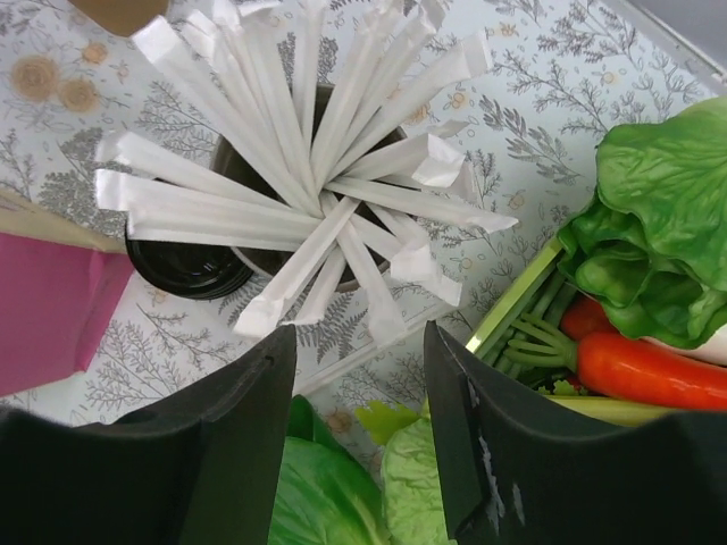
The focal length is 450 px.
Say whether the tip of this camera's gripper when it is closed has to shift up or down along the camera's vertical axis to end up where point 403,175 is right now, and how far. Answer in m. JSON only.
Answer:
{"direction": "up", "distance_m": 0.069}

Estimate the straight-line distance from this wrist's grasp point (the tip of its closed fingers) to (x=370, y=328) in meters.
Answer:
0.026

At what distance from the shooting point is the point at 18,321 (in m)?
0.261

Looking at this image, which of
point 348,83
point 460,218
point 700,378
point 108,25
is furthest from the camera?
point 108,25

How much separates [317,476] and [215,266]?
6.42 inches

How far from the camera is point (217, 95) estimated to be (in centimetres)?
18.8

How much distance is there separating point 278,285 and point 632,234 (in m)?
0.182

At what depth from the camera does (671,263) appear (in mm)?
232

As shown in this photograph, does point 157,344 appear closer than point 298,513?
No

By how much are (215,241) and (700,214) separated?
0.234 meters

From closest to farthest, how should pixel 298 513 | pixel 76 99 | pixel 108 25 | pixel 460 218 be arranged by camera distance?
pixel 460 218 → pixel 298 513 → pixel 108 25 → pixel 76 99

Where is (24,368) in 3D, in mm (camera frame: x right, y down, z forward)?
(-220, 59, 286)

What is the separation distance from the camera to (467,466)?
8.7 centimetres

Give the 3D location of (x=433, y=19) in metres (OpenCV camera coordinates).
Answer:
(0.026, -0.097, 0.166)

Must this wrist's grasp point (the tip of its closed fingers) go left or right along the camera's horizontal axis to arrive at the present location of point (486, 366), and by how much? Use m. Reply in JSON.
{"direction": "right", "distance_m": 0.031}

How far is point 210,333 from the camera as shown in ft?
1.215

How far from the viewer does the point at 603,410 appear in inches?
11.15

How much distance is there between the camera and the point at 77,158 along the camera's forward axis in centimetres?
37.5

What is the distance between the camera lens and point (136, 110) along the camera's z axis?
0.376 m

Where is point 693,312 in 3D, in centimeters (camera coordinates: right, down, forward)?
(16.8, 1.8, 22.5)

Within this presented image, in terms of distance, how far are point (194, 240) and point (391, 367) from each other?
22.1 cm

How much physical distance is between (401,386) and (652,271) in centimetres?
20.2

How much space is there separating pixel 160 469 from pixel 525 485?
0.045 m

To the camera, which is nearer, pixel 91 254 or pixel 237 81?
pixel 237 81

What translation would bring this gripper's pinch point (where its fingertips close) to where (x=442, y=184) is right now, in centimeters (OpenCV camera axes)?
(2.9, -5.2, 0.9)

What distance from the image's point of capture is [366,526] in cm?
31.2

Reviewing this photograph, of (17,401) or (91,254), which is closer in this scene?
(91,254)
